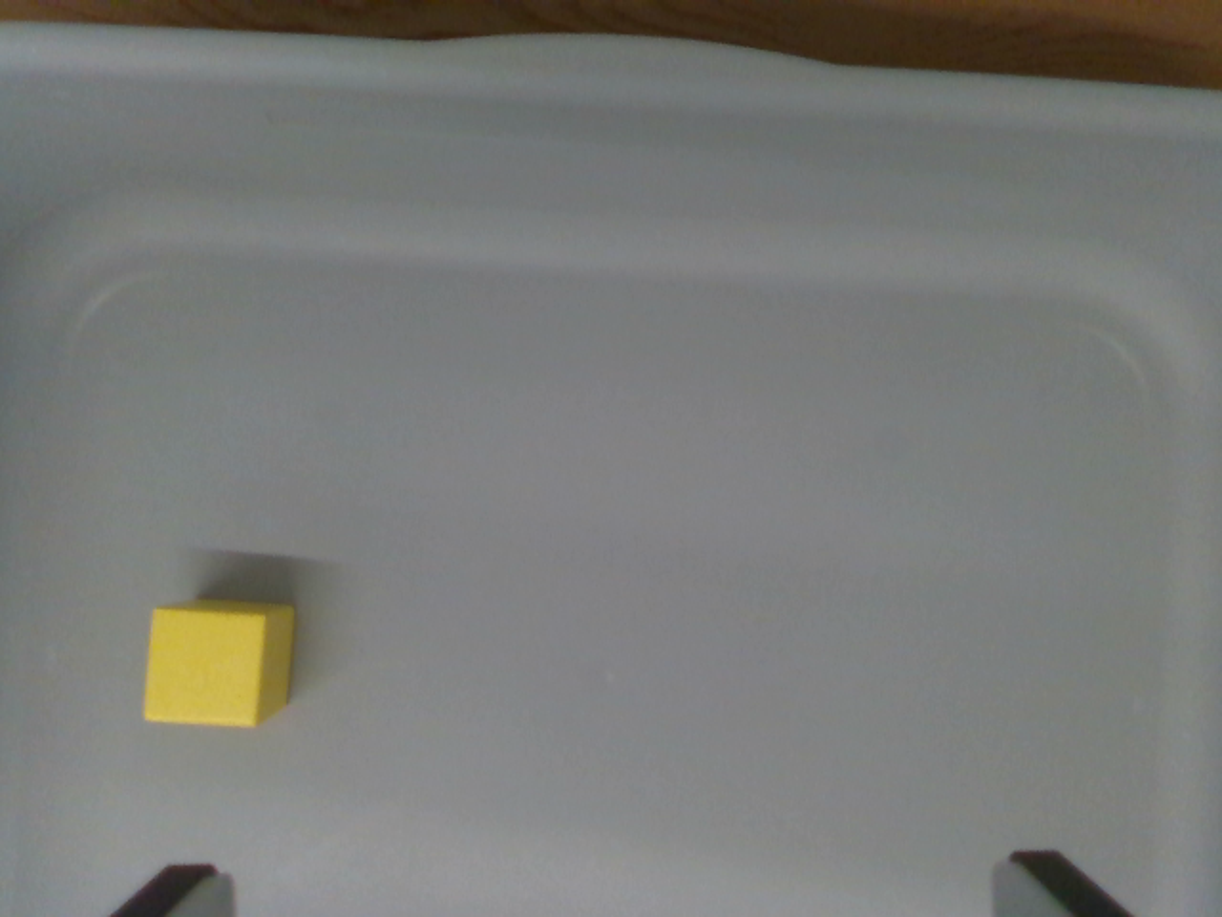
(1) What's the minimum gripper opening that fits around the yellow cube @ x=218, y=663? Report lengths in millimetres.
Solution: Approximately 60 mm.
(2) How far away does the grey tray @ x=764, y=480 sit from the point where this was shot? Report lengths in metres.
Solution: Roughly 0.506 m.
